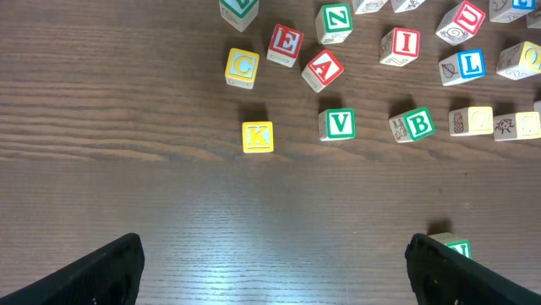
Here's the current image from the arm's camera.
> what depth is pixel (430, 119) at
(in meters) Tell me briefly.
Around 0.294 m.
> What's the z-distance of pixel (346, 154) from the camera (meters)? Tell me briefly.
0.314 m.
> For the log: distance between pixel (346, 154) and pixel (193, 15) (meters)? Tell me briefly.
Looks like 0.229 m.
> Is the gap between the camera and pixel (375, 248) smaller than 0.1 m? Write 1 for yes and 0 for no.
0
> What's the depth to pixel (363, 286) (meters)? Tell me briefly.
0.313 m.
